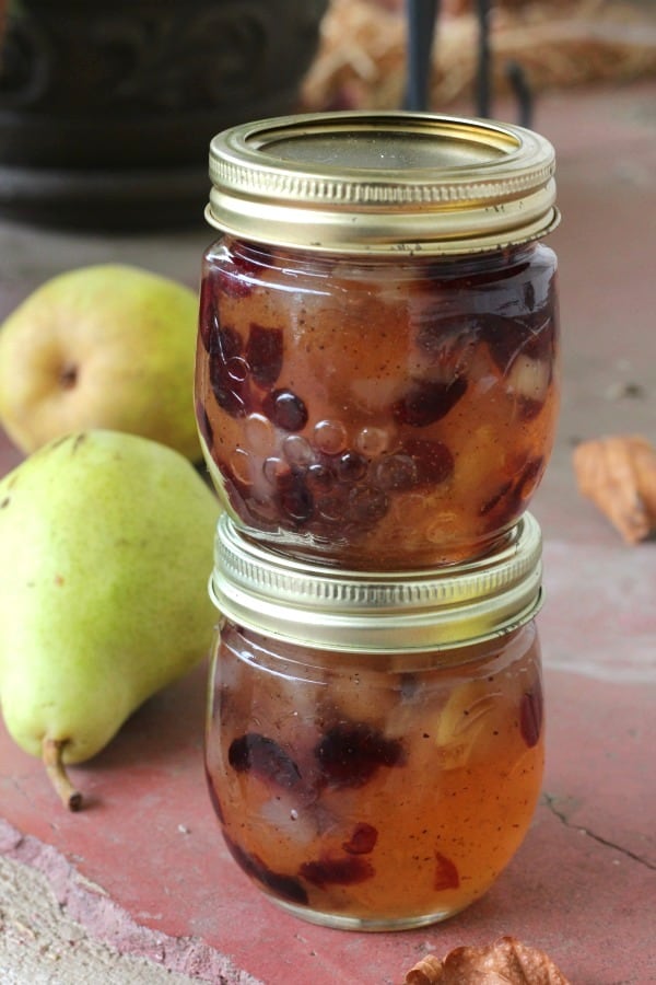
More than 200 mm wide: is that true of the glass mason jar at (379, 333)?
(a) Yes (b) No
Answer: b
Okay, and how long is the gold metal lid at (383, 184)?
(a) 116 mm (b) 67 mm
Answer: b
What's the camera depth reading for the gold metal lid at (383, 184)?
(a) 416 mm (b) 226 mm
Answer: a
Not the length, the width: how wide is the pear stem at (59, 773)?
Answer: 4 mm
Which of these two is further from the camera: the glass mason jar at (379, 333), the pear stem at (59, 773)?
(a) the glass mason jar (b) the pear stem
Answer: b
